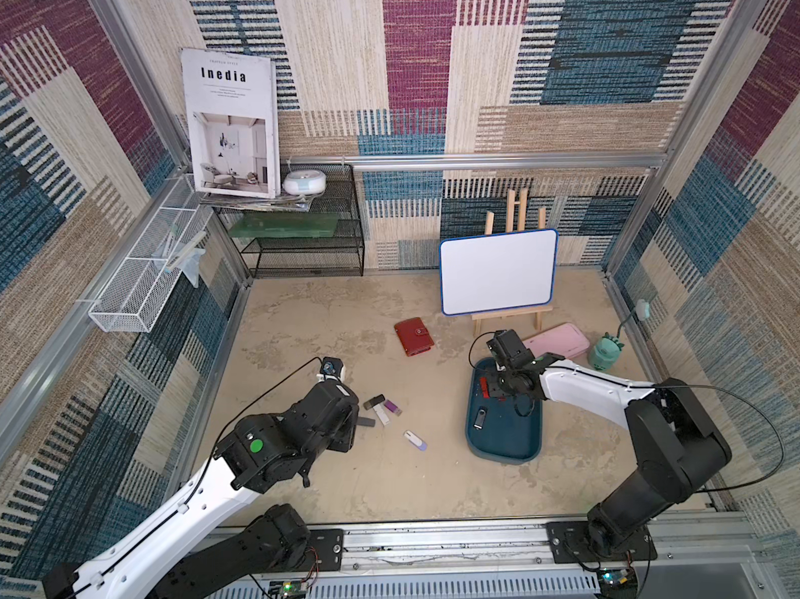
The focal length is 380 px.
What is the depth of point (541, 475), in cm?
84.8
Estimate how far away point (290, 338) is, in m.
1.08
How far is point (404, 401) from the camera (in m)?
0.95
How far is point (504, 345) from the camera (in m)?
0.75
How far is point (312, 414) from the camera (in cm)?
50.7
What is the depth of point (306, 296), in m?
1.17
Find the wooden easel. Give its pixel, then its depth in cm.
(476, 319), 103.7 cm
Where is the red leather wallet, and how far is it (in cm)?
(416, 340), 105.8 cm
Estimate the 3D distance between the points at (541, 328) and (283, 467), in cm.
82.1
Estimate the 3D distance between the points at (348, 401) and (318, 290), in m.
0.73
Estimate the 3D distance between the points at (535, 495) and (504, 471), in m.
0.08
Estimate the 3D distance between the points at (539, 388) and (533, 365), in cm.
5.1
